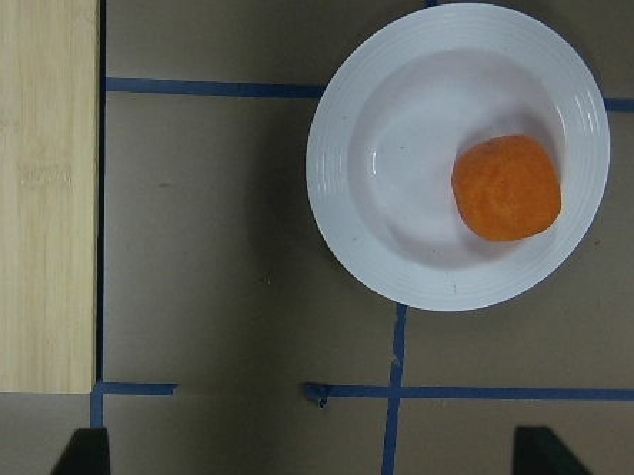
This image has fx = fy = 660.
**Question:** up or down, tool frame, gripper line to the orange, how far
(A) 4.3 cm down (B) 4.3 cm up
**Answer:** B

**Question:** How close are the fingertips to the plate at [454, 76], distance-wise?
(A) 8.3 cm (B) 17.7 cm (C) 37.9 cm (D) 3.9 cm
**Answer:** C

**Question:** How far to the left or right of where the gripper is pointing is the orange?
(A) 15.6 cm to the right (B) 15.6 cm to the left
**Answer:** A

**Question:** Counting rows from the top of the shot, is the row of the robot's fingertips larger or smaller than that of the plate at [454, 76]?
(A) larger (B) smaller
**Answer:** A

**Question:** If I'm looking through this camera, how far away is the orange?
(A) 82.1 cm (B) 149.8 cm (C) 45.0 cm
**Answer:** C

